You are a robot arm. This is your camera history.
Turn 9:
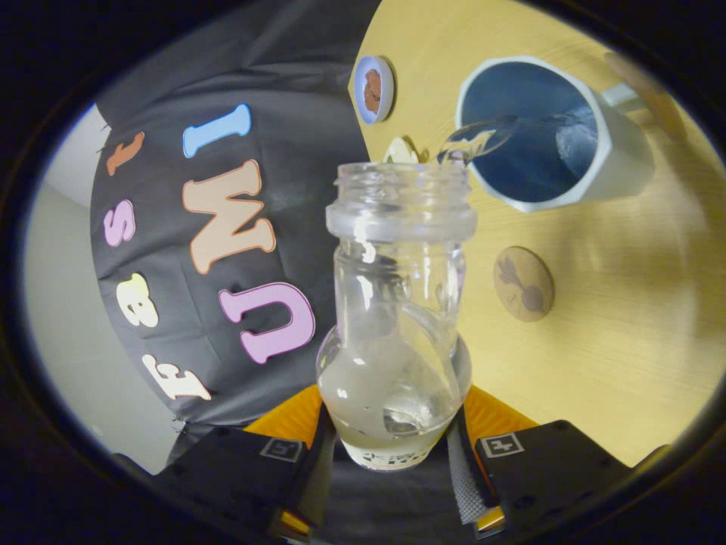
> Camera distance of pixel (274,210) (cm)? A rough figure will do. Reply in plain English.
As far as I can tell, pixel (274,210) is 74 cm from the camera.
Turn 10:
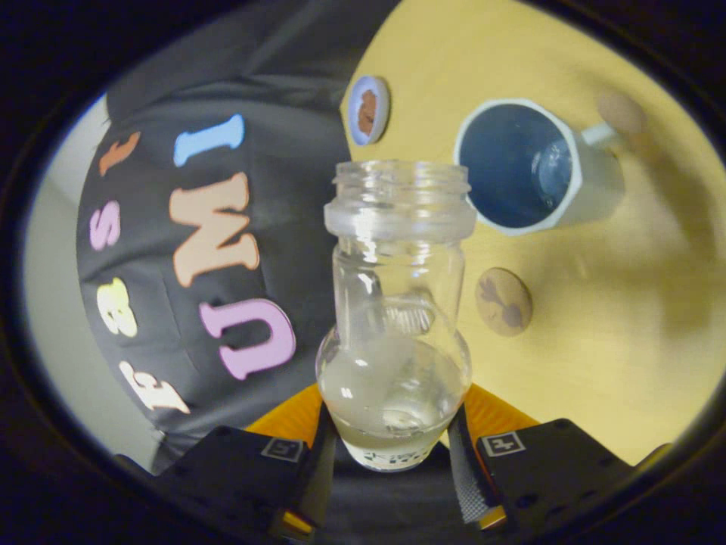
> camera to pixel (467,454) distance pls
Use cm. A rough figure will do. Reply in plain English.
From where the picture was taken, pixel (467,454) is about 6 cm away.
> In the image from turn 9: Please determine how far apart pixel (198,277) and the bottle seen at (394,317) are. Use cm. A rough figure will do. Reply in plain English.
Measured in 3D, the distance from pixel (198,277) to the bottle seen at (394,317) is 90 cm.
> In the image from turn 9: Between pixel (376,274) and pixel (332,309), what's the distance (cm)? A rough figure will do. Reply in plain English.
The 3D distance between pixel (376,274) and pixel (332,309) comes to 77 cm.
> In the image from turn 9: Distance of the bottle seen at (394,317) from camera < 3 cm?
No.
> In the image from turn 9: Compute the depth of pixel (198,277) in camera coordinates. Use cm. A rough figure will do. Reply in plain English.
Relative to the camera, pixel (198,277) sits at a depth of 74 cm.
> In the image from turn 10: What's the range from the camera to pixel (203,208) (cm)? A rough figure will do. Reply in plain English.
Along the camera's viewing axis, pixel (203,208) is 69 cm out.
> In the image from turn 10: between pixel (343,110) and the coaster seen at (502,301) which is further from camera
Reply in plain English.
Of pixel (343,110) and the coaster seen at (502,301), the one with the larger depth is pixel (343,110).
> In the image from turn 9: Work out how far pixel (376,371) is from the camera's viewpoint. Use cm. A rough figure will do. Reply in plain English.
Relative to the camera, pixel (376,371) sits at a depth of 8 cm.
